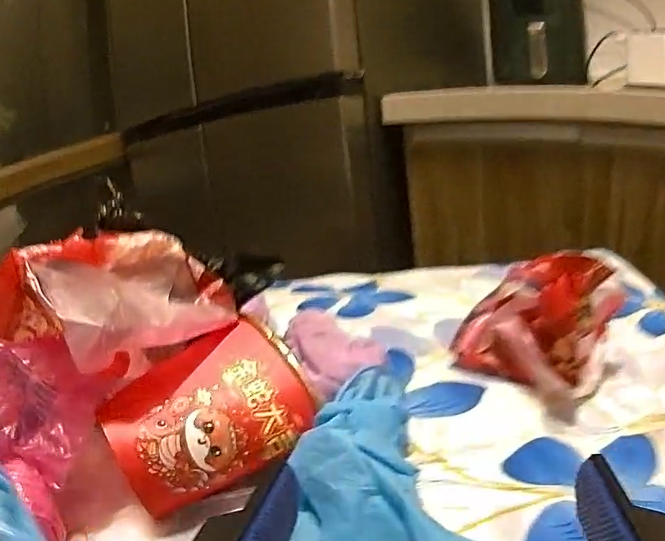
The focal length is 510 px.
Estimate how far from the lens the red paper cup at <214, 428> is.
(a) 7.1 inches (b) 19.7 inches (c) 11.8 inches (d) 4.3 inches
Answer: (a) 7.1 inches
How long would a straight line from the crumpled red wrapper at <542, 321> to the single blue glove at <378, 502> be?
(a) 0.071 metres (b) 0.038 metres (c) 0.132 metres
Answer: (c) 0.132 metres
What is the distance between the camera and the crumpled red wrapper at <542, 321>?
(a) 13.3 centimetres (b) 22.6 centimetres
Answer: (b) 22.6 centimetres
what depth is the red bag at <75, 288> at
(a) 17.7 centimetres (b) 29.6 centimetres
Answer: (a) 17.7 centimetres
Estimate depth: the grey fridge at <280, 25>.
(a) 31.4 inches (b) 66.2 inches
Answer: (a) 31.4 inches
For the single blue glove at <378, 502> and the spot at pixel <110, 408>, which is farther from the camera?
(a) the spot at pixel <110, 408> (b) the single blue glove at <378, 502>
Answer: (a) the spot at pixel <110, 408>
